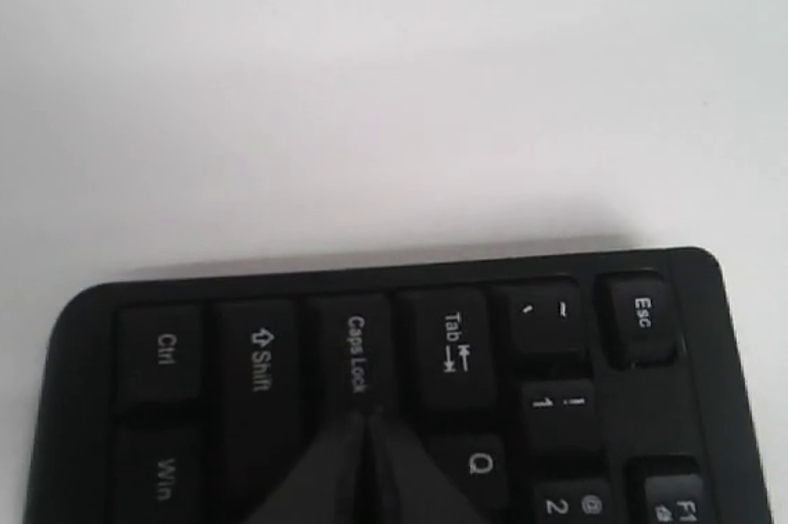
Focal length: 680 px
Distance from the claw tips to the keyboard at pixel 569,387 is estimated at 44 millimeters.
